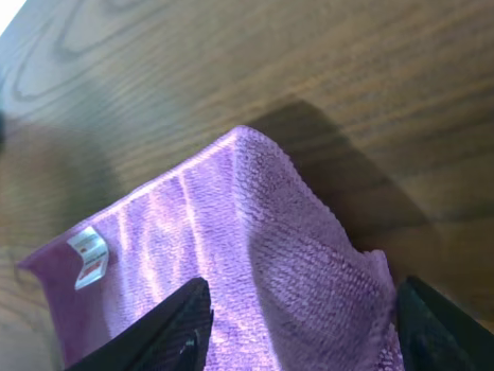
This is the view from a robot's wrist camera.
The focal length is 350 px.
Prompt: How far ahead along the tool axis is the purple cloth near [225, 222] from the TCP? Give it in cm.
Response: Approximately 5.6 centimetres.

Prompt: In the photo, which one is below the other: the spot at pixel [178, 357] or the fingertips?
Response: In the photo, the spot at pixel [178, 357] is below the fingertips.

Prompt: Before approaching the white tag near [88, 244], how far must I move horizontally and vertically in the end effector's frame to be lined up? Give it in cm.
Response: It's 13.4 centimetres to the left and 5.7 centimetres down.

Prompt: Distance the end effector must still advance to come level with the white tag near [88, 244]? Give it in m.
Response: It's 0.107 metres.

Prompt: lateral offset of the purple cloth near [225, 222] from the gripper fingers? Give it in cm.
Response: Best guess: 3.2 centimetres to the left.

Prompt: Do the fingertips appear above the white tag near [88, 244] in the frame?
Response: No.

